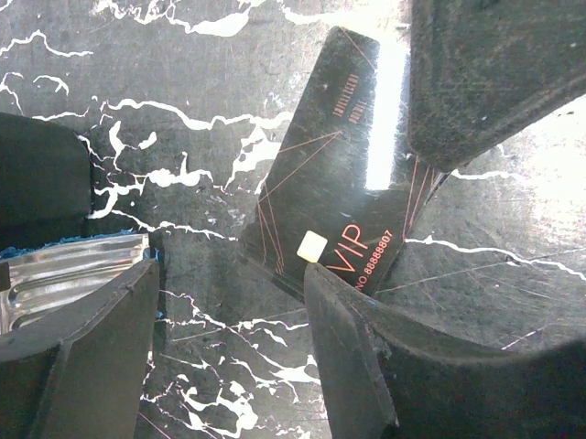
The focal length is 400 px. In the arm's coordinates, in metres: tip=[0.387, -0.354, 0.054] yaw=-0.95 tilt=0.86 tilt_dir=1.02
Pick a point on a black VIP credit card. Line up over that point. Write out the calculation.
Black VIP credit card: at (349, 187)
Spot straight below the gripper: (252, 259)
Gap right in the image ≈ 0.041 m
Gap up in the image ≈ 0.032 m
Image right, in the arm's axes = (cos(yaw), sin(yaw)) = (cos(-0.95), sin(-0.95)) = (0.582, -0.813)
Image up, in the arm's axes = (-sin(yaw), cos(yaw)) = (0.813, 0.582)
Move = gap right × image right + gap up × image up = 0.041 × (0.582, -0.813) + 0.032 × (0.813, 0.582) = (0.050, -0.015) m
Target = tip + move = (0.387, -0.354) + (0.050, -0.015) = (0.437, -0.369) m
Distance to move = √(0.050² + (-0.015)²) = 0.052 m
Lined up before moving (within 0.02 m)? 0.052 ≥ 0.02, so no
